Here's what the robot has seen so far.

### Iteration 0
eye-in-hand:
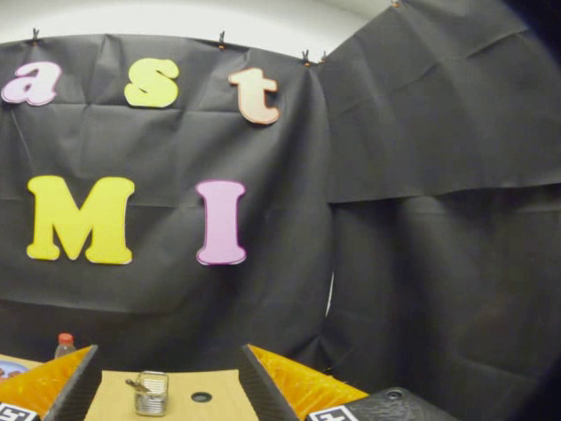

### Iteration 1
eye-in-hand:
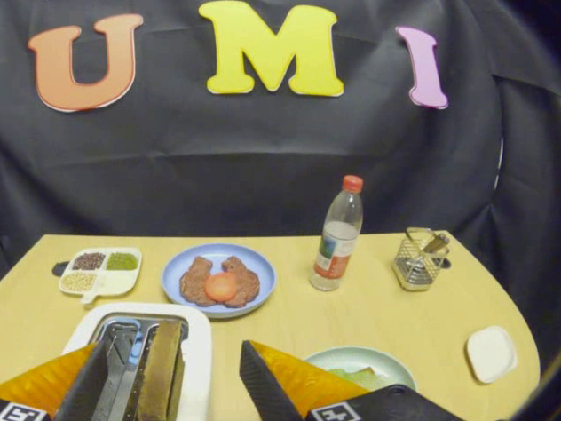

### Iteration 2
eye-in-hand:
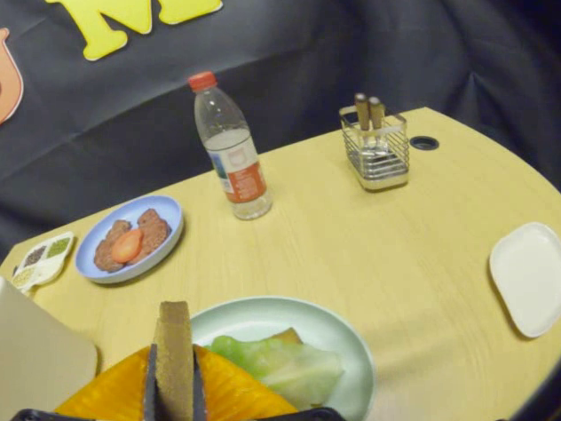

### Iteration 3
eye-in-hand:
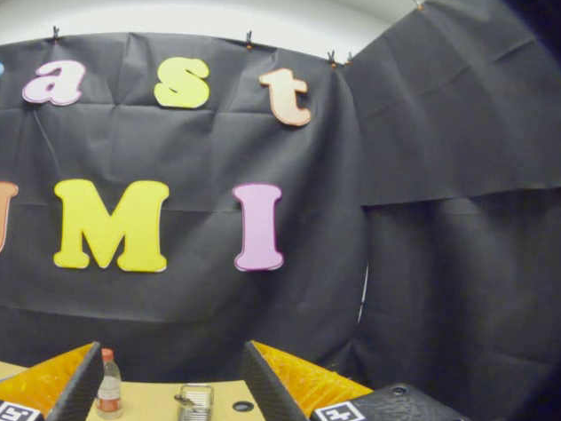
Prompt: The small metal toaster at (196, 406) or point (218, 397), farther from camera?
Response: point (218, 397)

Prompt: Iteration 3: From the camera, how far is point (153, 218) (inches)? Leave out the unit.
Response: 31.7

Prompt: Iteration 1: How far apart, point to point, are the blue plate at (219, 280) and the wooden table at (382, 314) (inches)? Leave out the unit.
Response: 12.5

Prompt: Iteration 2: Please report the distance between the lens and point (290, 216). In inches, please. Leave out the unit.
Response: 16.7

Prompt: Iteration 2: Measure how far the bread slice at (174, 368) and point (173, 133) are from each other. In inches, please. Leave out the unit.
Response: 25.6

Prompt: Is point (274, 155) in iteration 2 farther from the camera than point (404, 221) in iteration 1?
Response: no

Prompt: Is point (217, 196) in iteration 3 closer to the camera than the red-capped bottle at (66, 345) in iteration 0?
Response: no

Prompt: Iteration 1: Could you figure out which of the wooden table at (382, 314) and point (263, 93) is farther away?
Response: point (263, 93)

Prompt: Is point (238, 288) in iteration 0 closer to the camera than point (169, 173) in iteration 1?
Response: no

